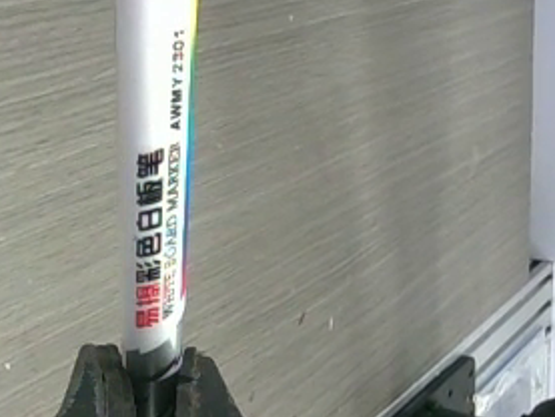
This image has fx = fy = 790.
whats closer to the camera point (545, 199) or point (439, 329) point (439, 329)
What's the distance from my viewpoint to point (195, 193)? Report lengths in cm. about 39.6 cm
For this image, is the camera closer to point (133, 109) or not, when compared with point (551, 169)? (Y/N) Y
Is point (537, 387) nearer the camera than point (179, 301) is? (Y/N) N
